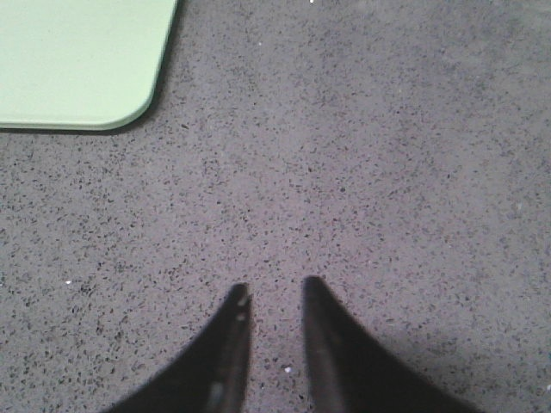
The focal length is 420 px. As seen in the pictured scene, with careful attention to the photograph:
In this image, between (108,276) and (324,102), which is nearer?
(108,276)

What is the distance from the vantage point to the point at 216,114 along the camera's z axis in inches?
12.56

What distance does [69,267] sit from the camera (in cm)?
24.9

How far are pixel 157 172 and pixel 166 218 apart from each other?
0.038 metres

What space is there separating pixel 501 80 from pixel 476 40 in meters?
0.052

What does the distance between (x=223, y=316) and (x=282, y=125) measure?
0.235 m

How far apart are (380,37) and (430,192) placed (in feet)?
0.541

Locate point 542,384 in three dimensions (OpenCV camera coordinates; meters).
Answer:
(0.137, 0.095, 0.216)

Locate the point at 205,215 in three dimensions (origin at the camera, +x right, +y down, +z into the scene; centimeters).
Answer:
(-4.3, 1.2, 26.9)

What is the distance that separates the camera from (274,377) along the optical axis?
0.216 m

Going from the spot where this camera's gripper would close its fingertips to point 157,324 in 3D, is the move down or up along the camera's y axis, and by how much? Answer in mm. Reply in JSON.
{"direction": "down", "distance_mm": 38}

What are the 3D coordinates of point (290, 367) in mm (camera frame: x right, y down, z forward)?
(9, 88, 219)

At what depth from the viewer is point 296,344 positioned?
225 millimetres

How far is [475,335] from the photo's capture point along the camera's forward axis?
22.9cm

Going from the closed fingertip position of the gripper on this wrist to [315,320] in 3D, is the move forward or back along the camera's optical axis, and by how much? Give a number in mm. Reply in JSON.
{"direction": "back", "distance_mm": 26}

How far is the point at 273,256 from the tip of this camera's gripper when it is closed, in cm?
13.7

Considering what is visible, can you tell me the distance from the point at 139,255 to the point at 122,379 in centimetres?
6.8

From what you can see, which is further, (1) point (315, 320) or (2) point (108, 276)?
(2) point (108, 276)

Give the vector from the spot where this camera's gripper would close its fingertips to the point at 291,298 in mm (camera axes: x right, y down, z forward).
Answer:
(7, 25, 123)

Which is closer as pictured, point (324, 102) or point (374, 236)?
point (374, 236)

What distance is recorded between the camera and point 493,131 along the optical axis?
0.312 m

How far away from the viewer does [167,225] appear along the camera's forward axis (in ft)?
0.869

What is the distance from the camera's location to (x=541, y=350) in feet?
0.738

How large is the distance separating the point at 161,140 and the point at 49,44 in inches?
5.86

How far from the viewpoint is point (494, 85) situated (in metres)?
0.339

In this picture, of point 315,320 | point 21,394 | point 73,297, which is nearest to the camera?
point 315,320

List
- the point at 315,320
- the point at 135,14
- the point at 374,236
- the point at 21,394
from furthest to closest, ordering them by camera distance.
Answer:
the point at 135,14, the point at 374,236, the point at 21,394, the point at 315,320
